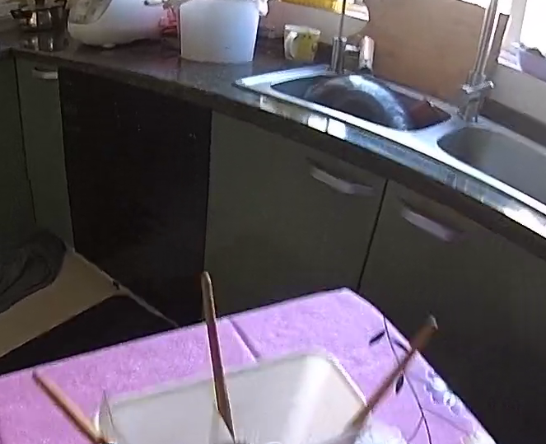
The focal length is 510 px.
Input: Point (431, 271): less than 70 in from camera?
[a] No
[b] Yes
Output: b
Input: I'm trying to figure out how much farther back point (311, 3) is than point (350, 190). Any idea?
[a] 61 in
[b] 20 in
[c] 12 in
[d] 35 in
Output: b
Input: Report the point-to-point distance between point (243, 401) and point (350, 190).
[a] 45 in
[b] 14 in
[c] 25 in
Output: c
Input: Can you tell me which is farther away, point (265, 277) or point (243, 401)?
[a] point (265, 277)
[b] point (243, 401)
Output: a
